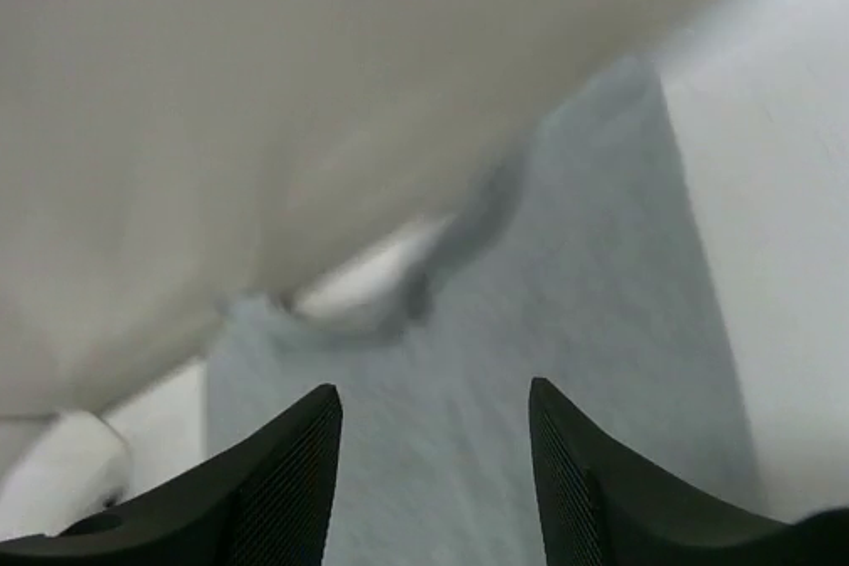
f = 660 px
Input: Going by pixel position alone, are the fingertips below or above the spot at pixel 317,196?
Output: below
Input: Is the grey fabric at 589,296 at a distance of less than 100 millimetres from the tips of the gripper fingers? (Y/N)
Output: N
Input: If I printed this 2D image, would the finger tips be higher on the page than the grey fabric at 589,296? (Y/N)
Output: N
